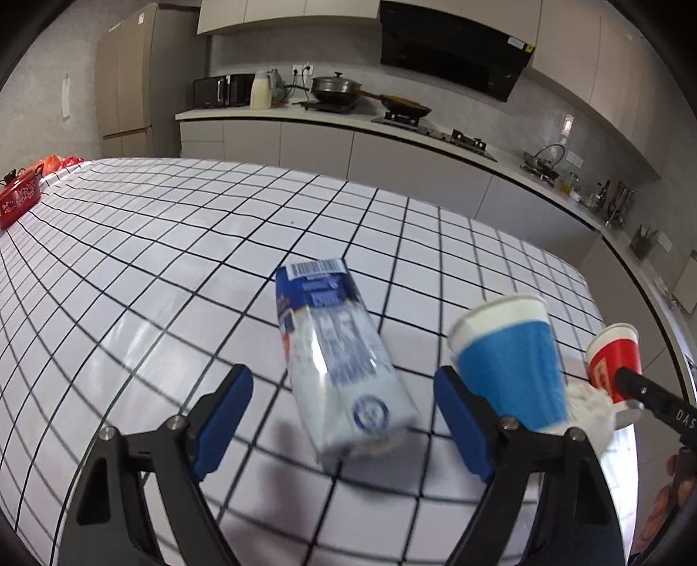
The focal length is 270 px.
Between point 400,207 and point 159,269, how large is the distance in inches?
11.21

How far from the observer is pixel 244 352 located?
0.15 m

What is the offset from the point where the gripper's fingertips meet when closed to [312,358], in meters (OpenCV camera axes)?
(-0.011, -0.010, -0.025)

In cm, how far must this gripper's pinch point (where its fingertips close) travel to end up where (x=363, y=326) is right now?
2.7

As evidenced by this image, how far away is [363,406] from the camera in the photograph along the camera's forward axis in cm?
9.2

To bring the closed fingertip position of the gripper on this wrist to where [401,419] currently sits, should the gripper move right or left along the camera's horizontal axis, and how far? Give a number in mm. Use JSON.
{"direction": "right", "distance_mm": 24}

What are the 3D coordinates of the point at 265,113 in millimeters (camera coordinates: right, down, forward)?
(-424, -1054, 1221)

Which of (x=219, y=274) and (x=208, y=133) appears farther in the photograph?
(x=208, y=133)

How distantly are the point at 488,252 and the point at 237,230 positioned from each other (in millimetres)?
284

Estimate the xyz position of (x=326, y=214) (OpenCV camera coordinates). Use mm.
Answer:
(-14, -92, 283)

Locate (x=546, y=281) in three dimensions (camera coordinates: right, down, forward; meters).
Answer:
(0.264, -0.020, 0.266)

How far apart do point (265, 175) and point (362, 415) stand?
361 millimetres

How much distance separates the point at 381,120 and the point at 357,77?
52.8cm

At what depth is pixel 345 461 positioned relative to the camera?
0.386ft

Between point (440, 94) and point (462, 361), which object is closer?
point (462, 361)

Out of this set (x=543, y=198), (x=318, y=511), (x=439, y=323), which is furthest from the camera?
(x=543, y=198)

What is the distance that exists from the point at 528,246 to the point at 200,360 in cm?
42.9

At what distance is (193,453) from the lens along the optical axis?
0.06 meters

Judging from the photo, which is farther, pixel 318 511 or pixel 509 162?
pixel 509 162

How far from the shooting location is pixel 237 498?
0.311 feet

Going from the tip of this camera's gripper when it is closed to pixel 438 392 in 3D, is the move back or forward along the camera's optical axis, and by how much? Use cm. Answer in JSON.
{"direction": "back", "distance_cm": 2.6}

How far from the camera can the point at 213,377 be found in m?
0.14

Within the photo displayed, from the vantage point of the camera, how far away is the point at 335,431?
0.09m

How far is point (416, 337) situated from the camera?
181 mm

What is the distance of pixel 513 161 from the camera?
135.8 centimetres

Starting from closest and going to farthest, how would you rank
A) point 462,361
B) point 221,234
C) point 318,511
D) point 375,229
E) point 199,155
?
point 318,511 → point 462,361 → point 221,234 → point 375,229 → point 199,155

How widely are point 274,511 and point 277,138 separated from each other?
1.62m
